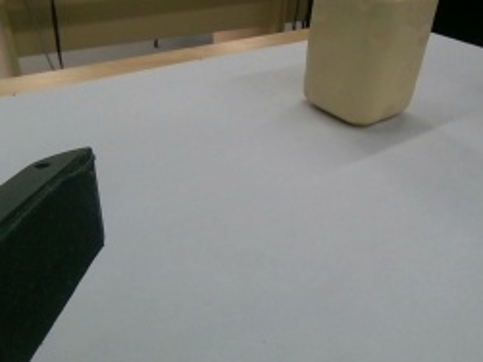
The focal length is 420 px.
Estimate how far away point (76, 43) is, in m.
1.566
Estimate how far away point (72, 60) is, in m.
2.292
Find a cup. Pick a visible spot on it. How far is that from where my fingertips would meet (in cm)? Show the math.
Where the fingertips would meet: pixel (300, 165), depth ≈ 11.2 cm
Cup: pixel (372, 12), depth ≈ 31.8 cm
Ahead = object depth - fingertip depth = 31.8 - 11.2 = 20.6 cm
Right of the fingertips ≈ 7.3 cm
Down from the fingertips ≈ -11.3 cm
Total distance = √(ahead² + right² + down²) = √(20.6² + 7.3² + (-11.3)²) = 24.6 cm
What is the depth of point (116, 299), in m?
0.204
